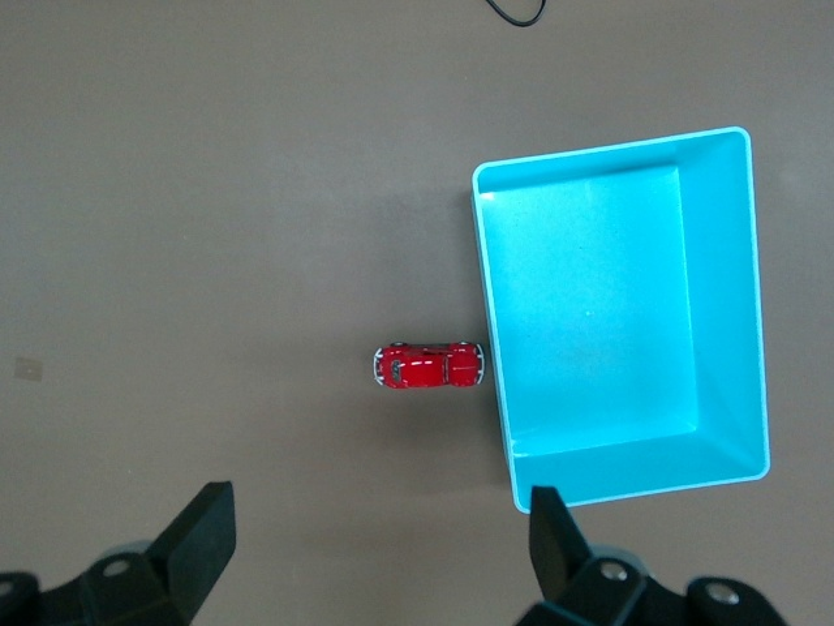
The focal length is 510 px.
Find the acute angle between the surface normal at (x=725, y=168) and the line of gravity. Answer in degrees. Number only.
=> 85
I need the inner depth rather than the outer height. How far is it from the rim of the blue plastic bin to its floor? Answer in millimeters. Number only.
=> 94
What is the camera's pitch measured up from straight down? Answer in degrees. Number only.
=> 6
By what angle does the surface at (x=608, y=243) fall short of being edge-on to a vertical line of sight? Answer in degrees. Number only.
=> 89
